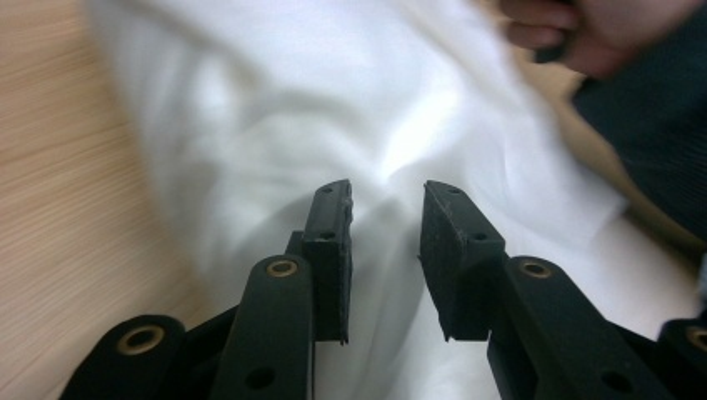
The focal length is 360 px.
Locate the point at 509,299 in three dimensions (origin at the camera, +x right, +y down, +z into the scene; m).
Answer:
(0.029, 0.018, 0.066)

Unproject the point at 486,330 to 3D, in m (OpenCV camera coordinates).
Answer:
(0.029, 0.029, 0.080)

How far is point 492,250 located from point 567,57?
0.669ft

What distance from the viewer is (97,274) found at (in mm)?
162

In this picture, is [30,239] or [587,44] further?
[587,44]

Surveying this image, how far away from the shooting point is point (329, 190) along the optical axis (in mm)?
110

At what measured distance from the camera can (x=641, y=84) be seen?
0.193m

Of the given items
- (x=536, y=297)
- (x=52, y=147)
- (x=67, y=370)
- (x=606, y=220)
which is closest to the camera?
(x=536, y=297)

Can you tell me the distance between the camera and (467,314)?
0.079 meters

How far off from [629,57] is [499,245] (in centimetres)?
19.5

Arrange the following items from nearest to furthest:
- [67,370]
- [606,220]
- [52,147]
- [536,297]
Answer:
[536,297] → [67,370] → [52,147] → [606,220]

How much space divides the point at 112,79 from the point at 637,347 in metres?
0.260

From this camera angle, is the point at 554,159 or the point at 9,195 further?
the point at 554,159

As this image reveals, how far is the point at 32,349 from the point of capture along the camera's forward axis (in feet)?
0.469

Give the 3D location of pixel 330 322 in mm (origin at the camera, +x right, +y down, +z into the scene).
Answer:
(-5, 28, 83)

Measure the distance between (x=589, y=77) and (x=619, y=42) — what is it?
0.107ft

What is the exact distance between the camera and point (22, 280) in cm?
15.2

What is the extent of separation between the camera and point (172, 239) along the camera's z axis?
0.180 m

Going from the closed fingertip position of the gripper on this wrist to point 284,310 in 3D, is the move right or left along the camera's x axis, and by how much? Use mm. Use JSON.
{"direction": "left", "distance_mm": 21}

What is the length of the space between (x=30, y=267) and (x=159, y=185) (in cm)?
6.1

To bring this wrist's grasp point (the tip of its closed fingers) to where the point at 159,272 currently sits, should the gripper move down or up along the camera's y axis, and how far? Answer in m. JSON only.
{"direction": "down", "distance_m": 0.027}

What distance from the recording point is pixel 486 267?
76 mm

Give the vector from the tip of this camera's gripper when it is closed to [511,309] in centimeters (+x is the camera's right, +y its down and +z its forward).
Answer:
(1.9, 1.2, -4.8)

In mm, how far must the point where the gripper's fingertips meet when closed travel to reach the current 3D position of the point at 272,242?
64

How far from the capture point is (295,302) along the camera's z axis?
6.2 centimetres

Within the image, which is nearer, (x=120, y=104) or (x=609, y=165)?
(x=120, y=104)

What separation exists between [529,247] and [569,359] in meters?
0.201
